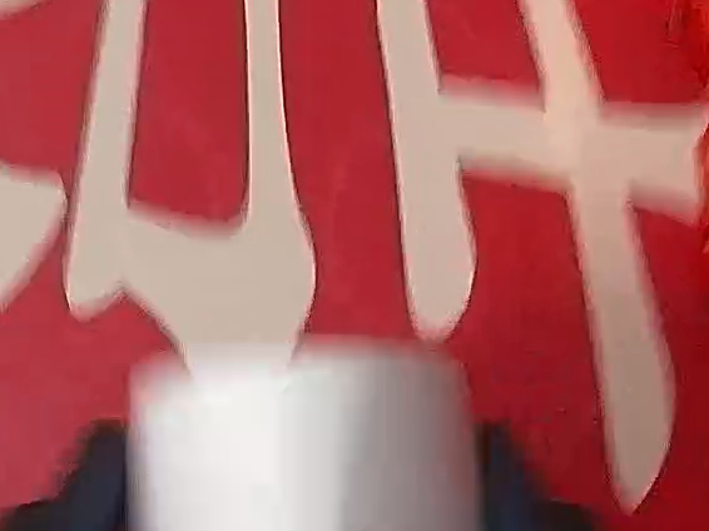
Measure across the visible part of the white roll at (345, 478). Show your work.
Real size ≈ 4.4 cm
Edges: (130, 494), (477, 469)
Size in the image = √((477 − 130)² + (494 − 469)²) = 348 px
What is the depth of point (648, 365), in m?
0.143
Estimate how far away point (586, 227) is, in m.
0.155
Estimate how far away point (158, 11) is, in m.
0.167
